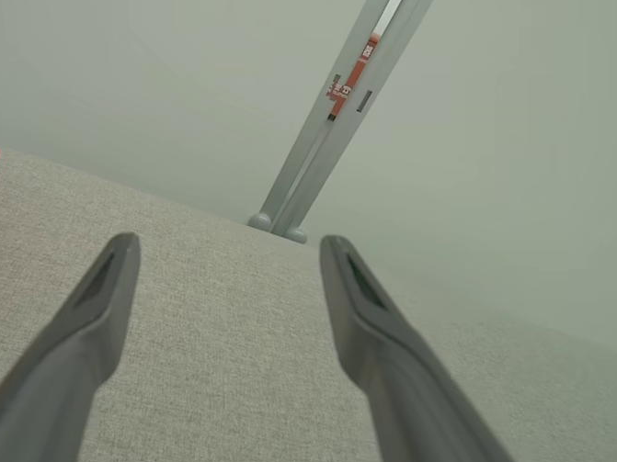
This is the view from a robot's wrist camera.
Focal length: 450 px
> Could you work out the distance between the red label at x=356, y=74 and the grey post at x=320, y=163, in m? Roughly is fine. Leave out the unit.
0.15
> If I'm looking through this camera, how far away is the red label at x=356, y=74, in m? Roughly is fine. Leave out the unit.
0.69
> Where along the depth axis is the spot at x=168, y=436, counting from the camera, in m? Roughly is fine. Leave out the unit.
0.22
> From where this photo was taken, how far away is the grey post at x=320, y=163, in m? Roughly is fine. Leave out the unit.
0.75
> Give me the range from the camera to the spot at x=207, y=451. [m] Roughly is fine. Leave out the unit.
0.23
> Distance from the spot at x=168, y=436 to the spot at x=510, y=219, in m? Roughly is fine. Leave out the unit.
0.79
